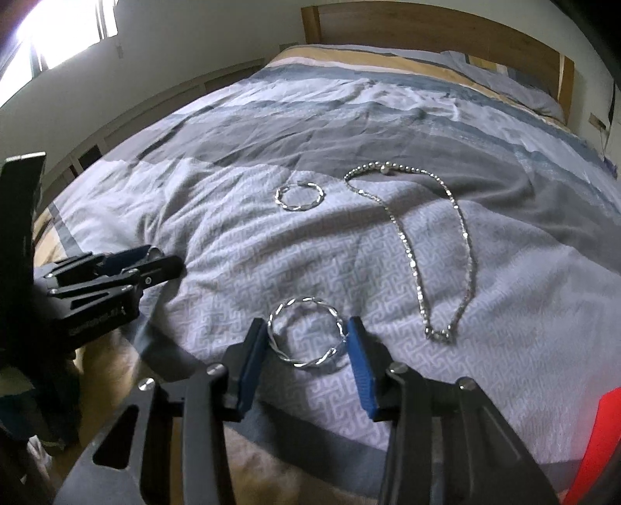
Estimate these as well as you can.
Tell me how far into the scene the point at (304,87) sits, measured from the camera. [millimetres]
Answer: 500 millimetres.
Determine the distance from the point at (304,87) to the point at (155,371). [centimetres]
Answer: 65.3 centimetres.
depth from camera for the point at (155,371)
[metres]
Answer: 0.108 metres.
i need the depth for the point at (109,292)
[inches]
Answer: 3.9 inches.
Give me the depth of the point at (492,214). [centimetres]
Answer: 14.9 centimetres.
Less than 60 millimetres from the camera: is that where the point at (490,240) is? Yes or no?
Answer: No.
